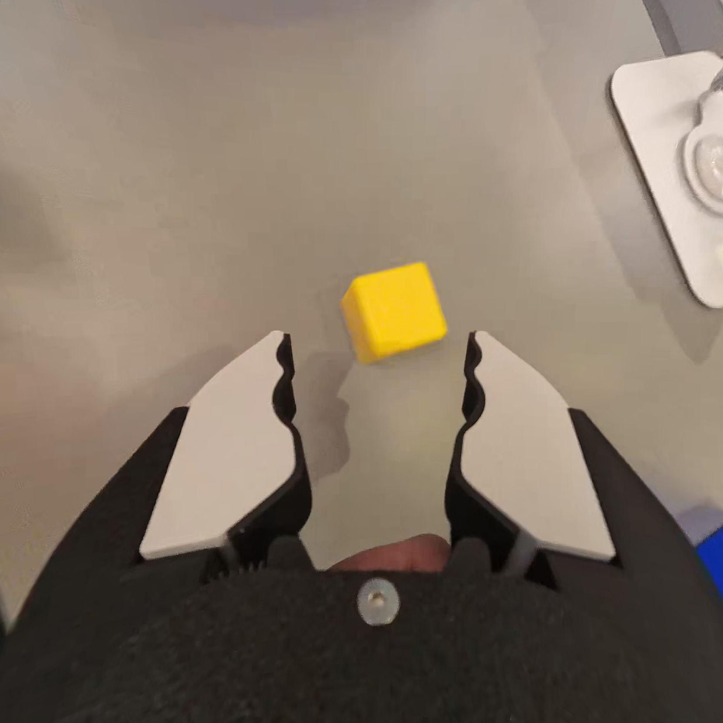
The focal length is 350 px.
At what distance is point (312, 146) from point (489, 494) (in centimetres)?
23.0

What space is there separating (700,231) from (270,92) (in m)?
0.365

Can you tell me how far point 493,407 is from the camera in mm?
88

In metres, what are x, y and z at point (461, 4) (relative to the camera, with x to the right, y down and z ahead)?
(0.078, -0.274, 0.261)

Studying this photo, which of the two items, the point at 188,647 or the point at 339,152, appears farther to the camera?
the point at 339,152

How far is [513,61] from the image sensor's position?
26.7 cm

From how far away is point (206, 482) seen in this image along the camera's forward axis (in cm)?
7.2

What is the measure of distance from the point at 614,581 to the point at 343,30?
1.053ft

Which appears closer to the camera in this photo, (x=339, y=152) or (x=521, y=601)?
(x=521, y=601)

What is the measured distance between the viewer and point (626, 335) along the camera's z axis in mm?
262

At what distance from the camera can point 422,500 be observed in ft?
0.696

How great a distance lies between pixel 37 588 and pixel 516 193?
0.304m

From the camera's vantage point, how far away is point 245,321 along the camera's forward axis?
201 mm

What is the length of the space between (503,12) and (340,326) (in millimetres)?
293

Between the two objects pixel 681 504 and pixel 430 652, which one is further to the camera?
pixel 681 504

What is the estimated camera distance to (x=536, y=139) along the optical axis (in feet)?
0.865

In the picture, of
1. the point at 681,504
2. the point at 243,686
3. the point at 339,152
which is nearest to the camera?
the point at 243,686

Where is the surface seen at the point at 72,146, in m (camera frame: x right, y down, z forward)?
(-0.150, -0.112, 0.192)

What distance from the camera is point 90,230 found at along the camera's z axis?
18.9cm

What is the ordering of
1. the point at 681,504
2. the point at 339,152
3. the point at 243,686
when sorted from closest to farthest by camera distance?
1. the point at 243,686
2. the point at 339,152
3. the point at 681,504

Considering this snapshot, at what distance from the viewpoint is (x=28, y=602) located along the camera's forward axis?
56mm

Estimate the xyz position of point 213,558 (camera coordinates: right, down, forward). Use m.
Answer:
(-0.025, 0.033, 0.061)

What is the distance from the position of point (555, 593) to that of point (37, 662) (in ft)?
0.233
